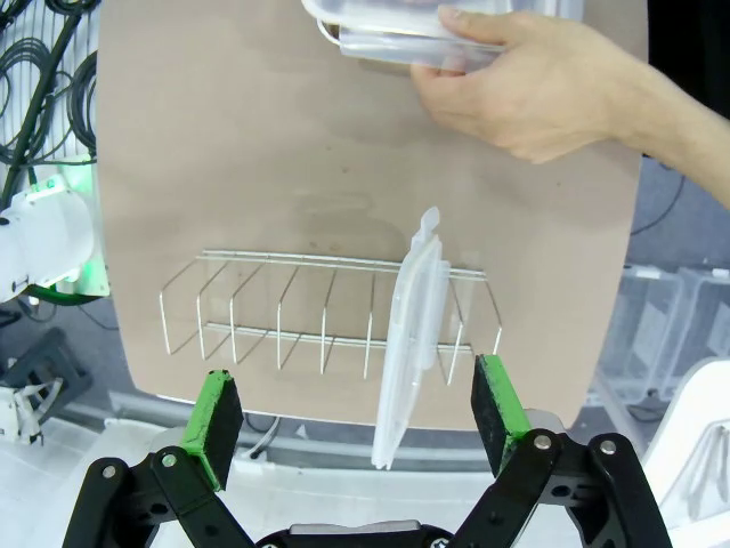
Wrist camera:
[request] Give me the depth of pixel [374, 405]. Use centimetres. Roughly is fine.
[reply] 47
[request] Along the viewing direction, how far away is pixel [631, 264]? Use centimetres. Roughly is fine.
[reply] 122
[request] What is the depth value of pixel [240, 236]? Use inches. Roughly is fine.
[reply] 17
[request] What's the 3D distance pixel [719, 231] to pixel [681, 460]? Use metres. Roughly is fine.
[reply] 1.14
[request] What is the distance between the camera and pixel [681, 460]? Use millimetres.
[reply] 501
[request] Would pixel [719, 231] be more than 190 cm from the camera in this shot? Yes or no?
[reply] No.
